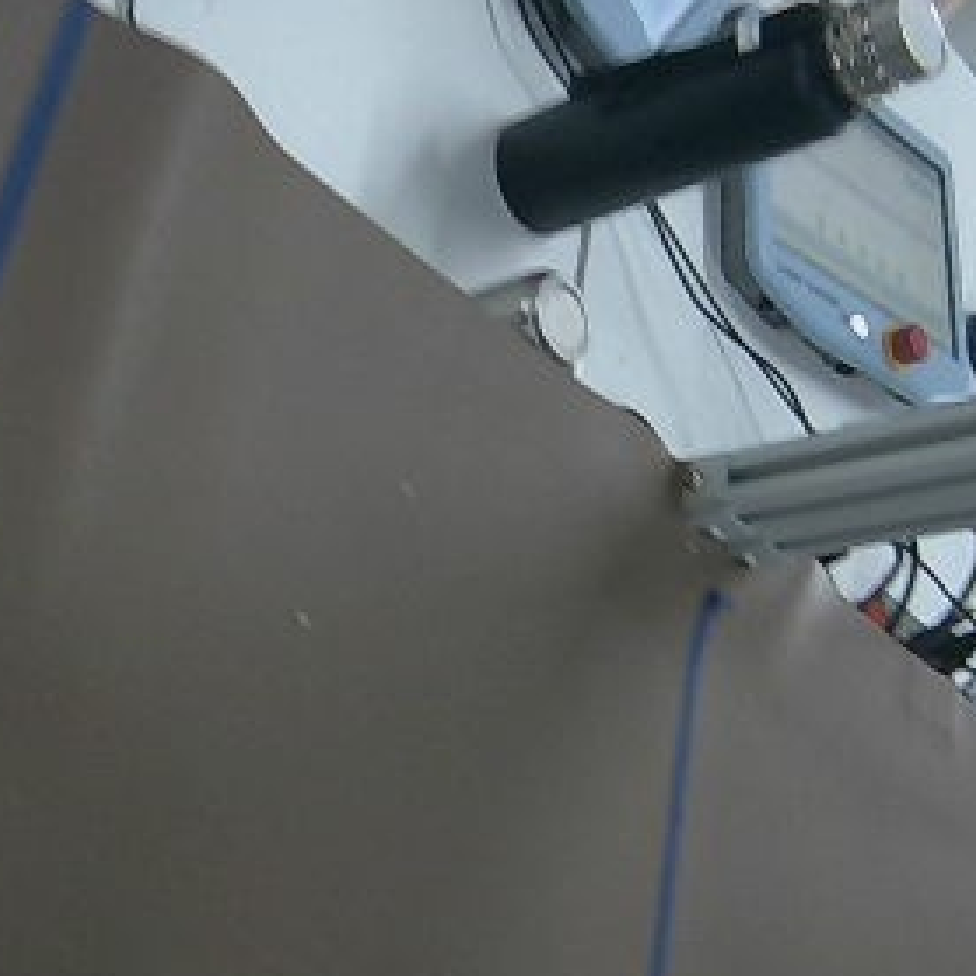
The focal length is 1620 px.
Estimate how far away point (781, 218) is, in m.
1.067
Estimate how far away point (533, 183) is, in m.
0.872
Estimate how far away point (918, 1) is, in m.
0.772
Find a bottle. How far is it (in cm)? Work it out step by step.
Pixel: (645, 127)
Opposite edges: (501, 183), (940, 18)
Span in pixels = √((940 - 501)² + (183 - 18)²) = 469 px
True span ≈ 22.9 cm
Distance = focal length · true span / span in pixels = 1620 · 22.9 / 469 = 79.1 cm
